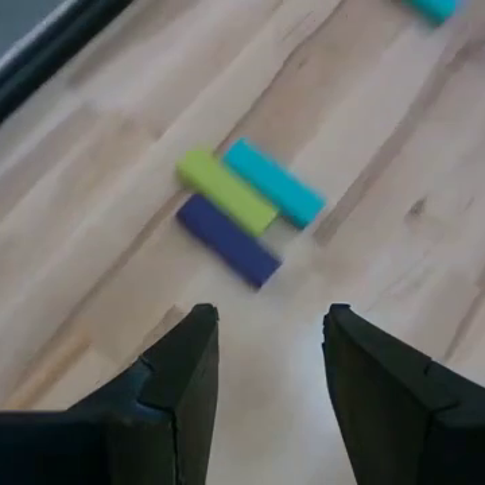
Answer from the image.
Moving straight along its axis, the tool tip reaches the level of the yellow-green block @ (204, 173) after 8.1 inches.
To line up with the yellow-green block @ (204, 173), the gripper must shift left.
